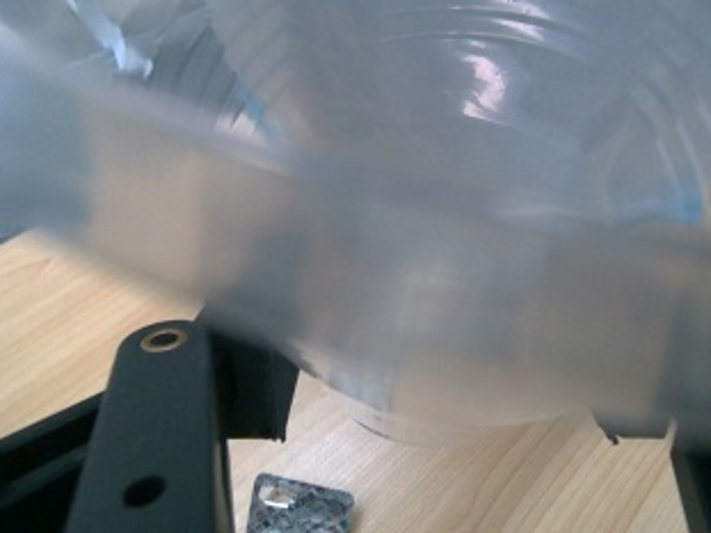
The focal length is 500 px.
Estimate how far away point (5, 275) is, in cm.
37.4
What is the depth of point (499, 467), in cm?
30.4
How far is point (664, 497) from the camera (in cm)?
29.4
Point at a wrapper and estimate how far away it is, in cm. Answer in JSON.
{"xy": [305, 508], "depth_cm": 27.4}
